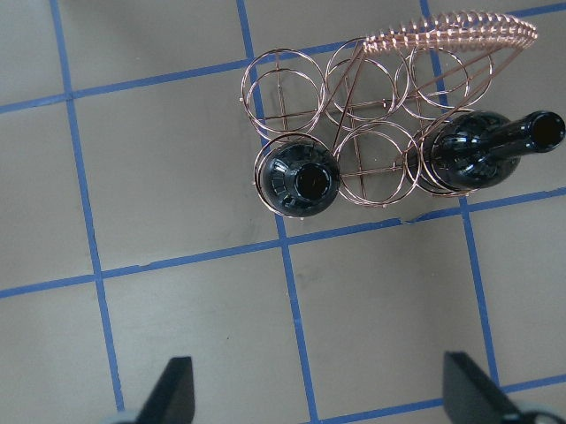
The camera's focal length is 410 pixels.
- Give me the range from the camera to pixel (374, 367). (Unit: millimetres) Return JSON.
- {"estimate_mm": 529}
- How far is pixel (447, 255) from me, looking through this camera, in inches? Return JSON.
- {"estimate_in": 20.9}
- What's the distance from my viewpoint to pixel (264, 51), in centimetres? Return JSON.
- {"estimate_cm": 53.6}
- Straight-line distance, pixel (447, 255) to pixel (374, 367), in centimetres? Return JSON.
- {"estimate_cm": 17.3}
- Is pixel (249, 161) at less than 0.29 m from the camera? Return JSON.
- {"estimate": false}
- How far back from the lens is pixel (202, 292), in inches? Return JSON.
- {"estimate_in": 20.9}
